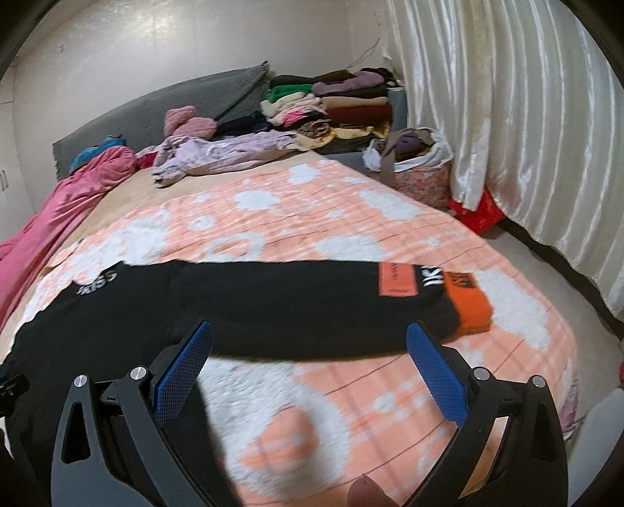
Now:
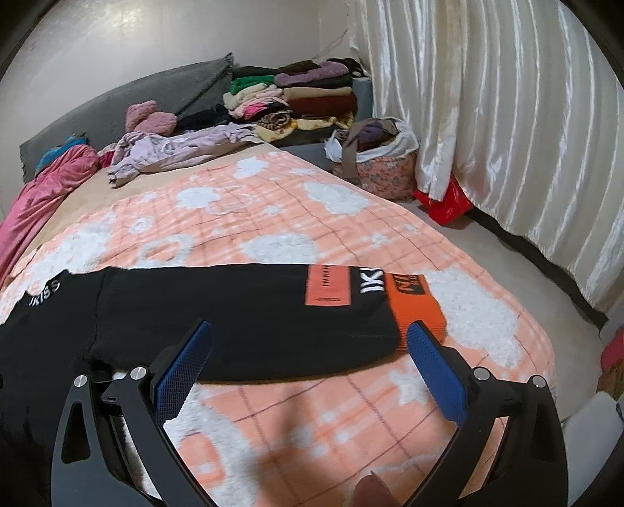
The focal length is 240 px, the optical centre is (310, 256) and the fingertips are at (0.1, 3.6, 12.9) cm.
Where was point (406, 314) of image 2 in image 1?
[461, 303]
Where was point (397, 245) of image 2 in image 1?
[449, 248]
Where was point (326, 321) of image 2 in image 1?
[396, 308]
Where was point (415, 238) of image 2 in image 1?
[463, 243]
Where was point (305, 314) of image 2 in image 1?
[377, 303]
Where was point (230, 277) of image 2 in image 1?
[310, 271]
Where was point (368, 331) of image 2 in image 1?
[432, 316]
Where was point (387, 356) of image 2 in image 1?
[448, 337]
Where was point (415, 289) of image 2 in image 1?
[466, 284]
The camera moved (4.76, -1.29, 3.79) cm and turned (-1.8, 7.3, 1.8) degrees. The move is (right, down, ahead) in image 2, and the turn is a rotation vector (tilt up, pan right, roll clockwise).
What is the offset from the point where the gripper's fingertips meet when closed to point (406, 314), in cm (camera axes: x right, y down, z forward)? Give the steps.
Same point in image 1: (461, 303)
Lens distortion: too large to triangulate
Depth ≈ 18.8 cm
Right of the camera ≈ 8.2 cm
Down from the camera ≈ 4.9 cm
Offset = (right, down, depth) - fingertips = (8.2, 4.9, 18.8) - (0.1, 3.6, 12.9) = (8.1, 1.3, 5.9) cm
Is that point where the fingertips would close? no
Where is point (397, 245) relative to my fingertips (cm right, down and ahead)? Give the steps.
Same point in image 1: (449, 248)
Lens distortion: too large to triangulate
Depth ≈ 27.7 cm
Right of the camera ≈ 10.6 cm
Down from the camera ≈ -1.4 cm
Offset = (right, down, depth) - fingertips = (10.6, -1.4, 27.7) - (0.1, 3.6, 12.9) = (10.5, -5.0, 14.8) cm
Is that point where the fingertips would close? no
